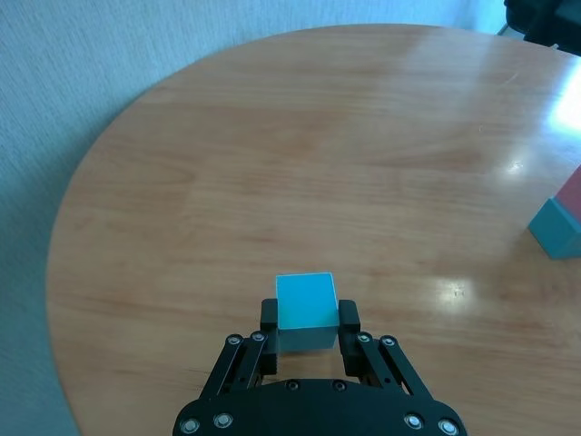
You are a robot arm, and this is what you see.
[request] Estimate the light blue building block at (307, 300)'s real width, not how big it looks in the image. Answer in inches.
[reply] 1.1 inches.
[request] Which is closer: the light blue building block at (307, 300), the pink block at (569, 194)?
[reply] The light blue building block.
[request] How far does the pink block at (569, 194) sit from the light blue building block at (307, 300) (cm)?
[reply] 17.9 centimetres.
